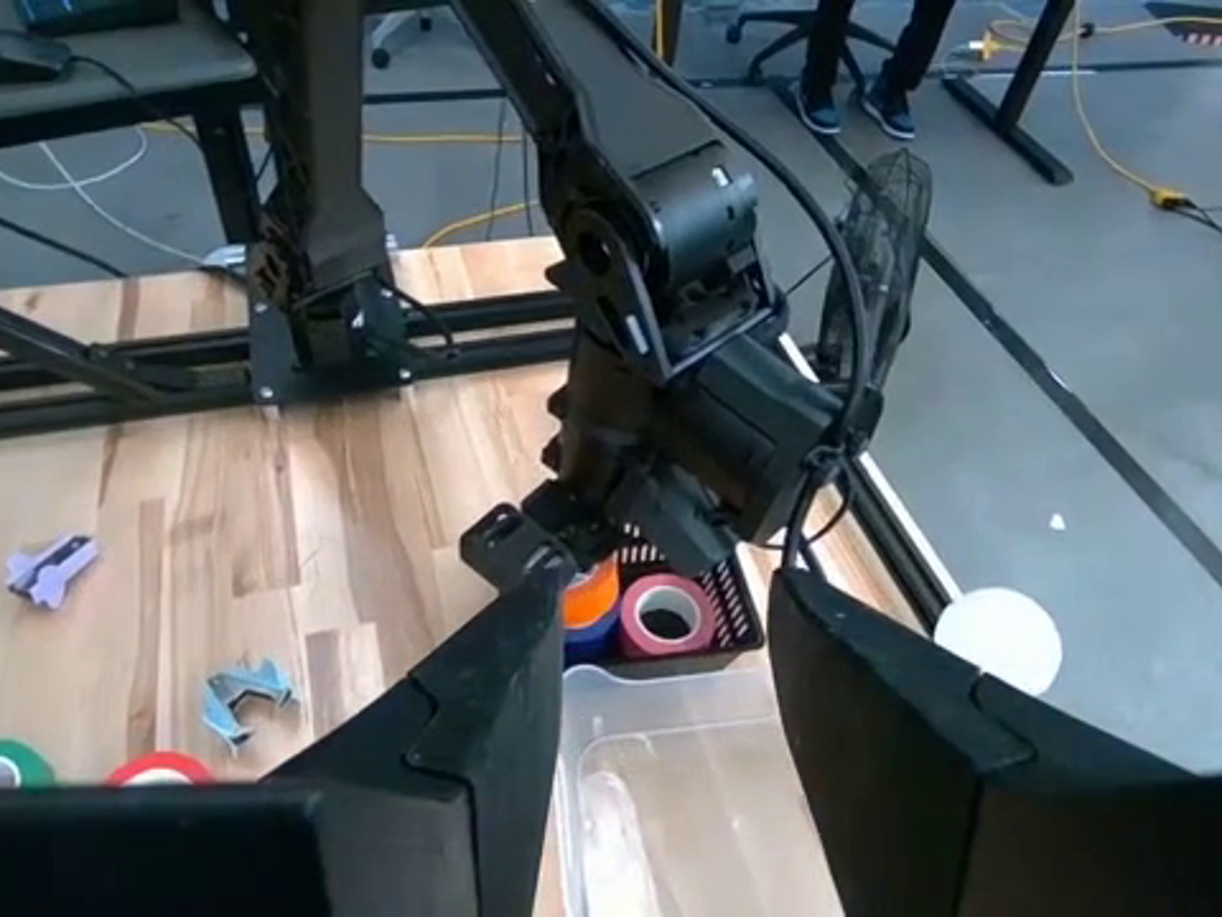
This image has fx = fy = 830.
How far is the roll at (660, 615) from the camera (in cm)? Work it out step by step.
True span ≈ 5.9 cm
Edges: (622, 615), (714, 615)
Span in pixels = 714 - 622 = 92 px
Depth = focal length × true span / span in pixels = 830 × 5.9 / 92 = 53.2 cm
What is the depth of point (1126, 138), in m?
3.05
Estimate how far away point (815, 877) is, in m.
0.46
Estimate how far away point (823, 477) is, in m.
0.35
